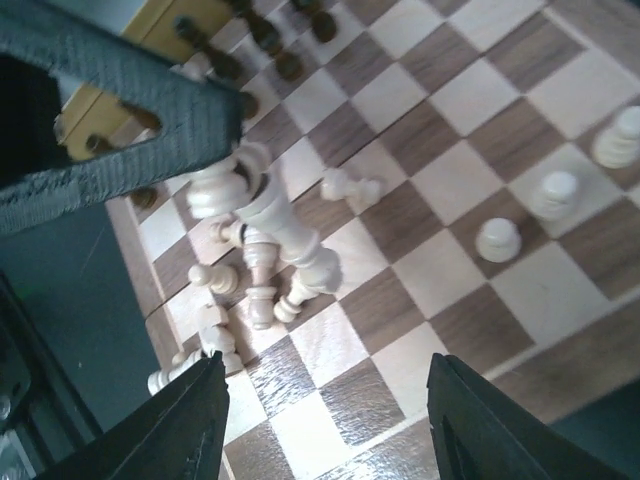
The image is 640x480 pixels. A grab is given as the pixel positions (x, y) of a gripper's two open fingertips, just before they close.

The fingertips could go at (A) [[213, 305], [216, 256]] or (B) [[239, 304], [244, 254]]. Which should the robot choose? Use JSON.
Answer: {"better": "A", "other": "slips"}

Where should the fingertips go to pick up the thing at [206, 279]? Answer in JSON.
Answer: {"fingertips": [[213, 251], [224, 310]]}

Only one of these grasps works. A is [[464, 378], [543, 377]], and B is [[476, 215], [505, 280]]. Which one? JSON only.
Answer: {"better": "B", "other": "misses"}

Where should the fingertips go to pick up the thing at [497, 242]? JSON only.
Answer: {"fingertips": [[481, 207], [517, 283]]}

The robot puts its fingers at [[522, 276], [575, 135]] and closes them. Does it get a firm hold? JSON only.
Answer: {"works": false, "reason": "blocked"}

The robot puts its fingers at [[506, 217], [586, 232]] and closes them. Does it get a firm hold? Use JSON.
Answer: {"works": false, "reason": "blocked"}

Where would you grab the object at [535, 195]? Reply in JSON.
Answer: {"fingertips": [[477, 175], [635, 241]]}

